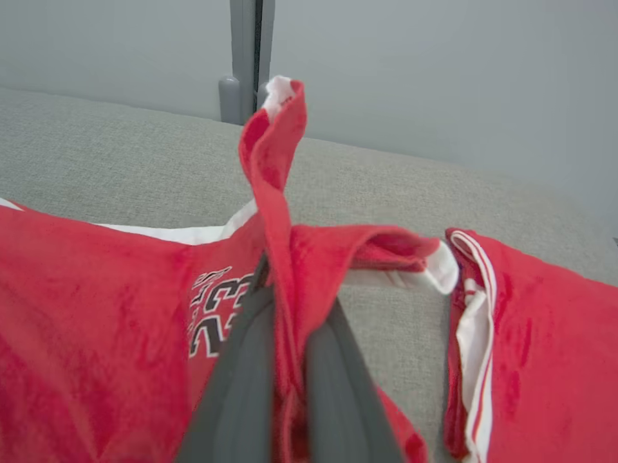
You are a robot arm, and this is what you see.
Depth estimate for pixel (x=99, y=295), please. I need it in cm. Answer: 17.4 centimeters
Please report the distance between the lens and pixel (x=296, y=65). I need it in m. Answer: 0.509 meters
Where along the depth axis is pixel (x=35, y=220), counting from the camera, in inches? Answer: 7.3 inches
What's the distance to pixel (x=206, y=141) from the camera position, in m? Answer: 0.296 meters
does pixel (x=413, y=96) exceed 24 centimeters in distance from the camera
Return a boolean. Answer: true
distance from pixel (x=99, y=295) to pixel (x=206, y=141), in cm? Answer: 17.5 centimeters
